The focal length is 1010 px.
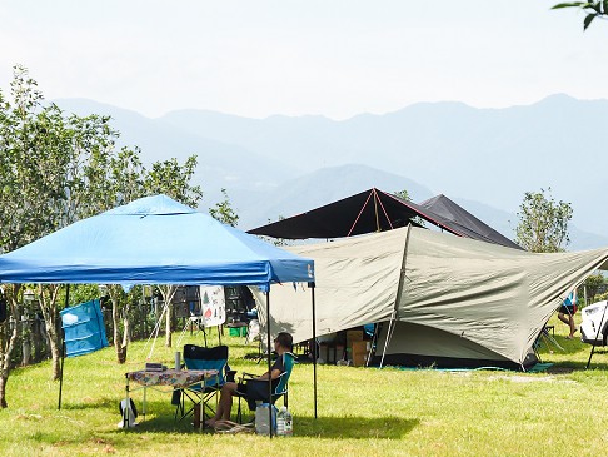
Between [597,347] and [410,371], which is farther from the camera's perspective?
[597,347]

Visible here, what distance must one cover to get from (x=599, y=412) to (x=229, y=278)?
16.7 feet

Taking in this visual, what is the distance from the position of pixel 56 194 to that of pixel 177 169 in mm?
10376

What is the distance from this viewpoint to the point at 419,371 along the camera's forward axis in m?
17.9

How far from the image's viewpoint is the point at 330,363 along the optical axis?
1977 centimetres

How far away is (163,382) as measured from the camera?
11324mm

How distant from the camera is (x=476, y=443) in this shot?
34.1ft

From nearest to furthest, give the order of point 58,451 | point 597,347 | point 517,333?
point 58,451
point 517,333
point 597,347

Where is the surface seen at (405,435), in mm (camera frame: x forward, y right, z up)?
(11003, 1112, -2251)

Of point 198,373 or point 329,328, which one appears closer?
point 198,373

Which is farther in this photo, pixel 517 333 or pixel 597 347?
pixel 597 347

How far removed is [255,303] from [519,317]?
18.8 ft

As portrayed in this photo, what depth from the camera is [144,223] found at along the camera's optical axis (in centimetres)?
1184

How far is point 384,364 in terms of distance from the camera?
1920 centimetres

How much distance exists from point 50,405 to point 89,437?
104 inches

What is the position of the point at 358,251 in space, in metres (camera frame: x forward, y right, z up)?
(19.77, 1.06, -0.44)

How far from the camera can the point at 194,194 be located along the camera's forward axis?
29618mm

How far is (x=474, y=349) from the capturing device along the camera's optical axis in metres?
18.4

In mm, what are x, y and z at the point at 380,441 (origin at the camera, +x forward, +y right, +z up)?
(10591, 807, -2231)

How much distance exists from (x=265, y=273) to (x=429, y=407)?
376 cm

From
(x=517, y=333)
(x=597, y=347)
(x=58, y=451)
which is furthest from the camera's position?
(x=597, y=347)

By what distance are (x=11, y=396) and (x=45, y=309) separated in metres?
2.27

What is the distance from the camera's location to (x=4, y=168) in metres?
13.7
